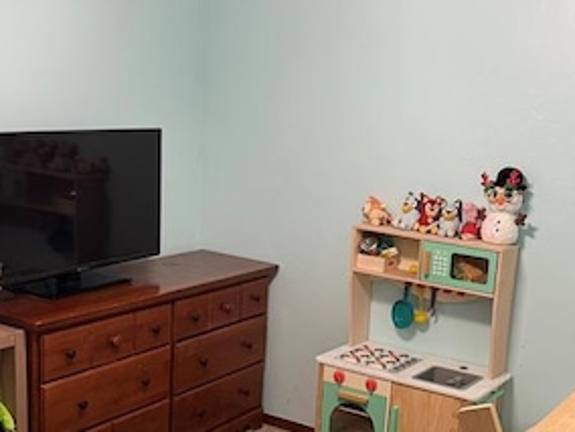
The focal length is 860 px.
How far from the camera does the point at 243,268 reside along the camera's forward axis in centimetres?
402

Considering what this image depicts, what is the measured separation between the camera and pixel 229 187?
4.26 m

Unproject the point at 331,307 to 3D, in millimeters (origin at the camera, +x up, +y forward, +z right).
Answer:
(-428, 4009, 205)

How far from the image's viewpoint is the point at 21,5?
11.4 ft

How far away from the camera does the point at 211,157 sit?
4.31 m

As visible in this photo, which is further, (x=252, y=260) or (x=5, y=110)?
(x=252, y=260)

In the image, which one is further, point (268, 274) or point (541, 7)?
point (268, 274)

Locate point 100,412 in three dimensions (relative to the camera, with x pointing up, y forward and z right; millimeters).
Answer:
(-754, 3295, -716)

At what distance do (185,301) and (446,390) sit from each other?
3.76 feet

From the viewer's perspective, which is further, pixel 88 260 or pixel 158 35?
pixel 158 35

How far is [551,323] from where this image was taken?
343cm

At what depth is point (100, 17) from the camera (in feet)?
12.4

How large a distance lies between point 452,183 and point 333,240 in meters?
0.65

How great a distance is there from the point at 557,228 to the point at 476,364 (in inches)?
27.5

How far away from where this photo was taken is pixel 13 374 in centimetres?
300

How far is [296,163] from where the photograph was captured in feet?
13.2

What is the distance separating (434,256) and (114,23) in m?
1.68

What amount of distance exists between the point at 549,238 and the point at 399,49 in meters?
1.02

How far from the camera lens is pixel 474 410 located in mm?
1216

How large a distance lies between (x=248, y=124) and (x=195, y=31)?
50 cm

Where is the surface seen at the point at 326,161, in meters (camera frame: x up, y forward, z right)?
(0.24, 3.95, 0.18)
